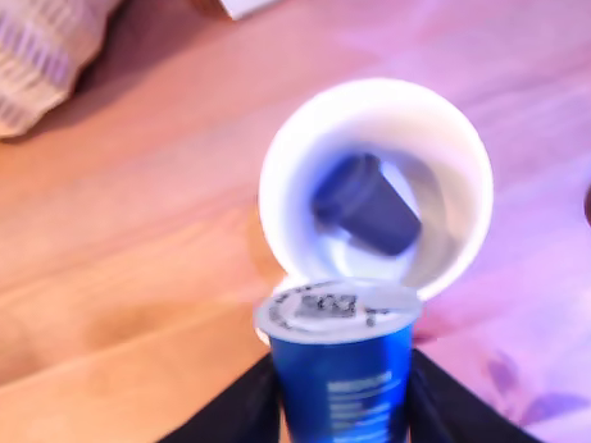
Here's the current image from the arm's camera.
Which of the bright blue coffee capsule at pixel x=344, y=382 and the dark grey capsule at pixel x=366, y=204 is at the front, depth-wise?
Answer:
the bright blue coffee capsule
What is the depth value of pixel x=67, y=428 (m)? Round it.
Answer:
0.29 m
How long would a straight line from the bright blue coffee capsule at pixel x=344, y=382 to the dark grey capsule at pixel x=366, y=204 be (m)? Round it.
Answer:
0.13 m
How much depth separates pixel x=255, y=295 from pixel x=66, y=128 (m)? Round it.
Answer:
0.04 m
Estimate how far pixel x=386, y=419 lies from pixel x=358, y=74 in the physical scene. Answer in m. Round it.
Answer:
0.22 m
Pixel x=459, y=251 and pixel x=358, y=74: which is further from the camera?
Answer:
pixel x=358, y=74
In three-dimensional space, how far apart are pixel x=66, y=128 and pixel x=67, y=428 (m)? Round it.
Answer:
0.16 m
